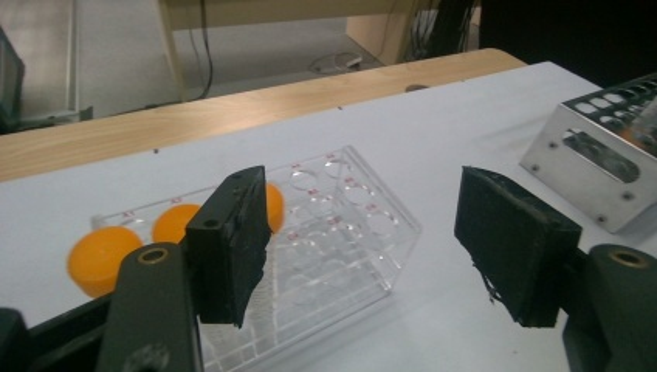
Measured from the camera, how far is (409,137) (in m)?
0.36

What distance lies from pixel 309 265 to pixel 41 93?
1886mm

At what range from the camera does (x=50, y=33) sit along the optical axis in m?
1.89

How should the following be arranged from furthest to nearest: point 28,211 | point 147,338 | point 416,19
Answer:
1. point 416,19
2. point 28,211
3. point 147,338

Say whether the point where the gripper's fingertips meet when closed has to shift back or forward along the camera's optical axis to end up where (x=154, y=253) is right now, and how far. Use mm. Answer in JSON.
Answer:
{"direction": "back", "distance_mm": 41}

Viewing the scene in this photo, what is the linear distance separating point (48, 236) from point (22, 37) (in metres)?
2.31

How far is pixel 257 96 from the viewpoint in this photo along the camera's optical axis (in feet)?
1.40

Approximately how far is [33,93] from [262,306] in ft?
6.20

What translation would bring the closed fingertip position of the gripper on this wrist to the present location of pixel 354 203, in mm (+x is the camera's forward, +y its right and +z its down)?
(84, 5, 8)

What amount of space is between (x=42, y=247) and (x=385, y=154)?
0.29m

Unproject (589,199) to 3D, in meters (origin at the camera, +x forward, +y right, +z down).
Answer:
(0.299, 0.235, 0.012)

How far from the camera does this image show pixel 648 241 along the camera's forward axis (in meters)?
0.29

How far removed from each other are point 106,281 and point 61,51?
7.398 ft

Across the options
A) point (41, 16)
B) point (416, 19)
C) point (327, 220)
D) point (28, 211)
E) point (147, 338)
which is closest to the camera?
point (147, 338)

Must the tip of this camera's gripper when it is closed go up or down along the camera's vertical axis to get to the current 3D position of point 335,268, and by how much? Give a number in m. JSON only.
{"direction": "down", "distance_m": 0.038}

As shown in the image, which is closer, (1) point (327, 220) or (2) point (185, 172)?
(1) point (327, 220)

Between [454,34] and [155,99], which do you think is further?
[155,99]

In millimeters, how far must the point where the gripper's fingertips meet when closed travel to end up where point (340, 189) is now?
90

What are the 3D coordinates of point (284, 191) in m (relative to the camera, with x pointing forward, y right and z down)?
(0.197, -0.026, 0.003)

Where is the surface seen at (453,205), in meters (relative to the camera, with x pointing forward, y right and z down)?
(0.299, 0.111, 0.017)

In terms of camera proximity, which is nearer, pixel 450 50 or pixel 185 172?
pixel 185 172

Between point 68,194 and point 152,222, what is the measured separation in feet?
0.49

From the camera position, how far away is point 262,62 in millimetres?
1885

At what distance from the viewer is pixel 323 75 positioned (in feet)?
6.08

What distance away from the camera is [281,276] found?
0.522 feet

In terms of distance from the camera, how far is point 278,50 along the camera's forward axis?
2.02m

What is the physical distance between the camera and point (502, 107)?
1.397 feet
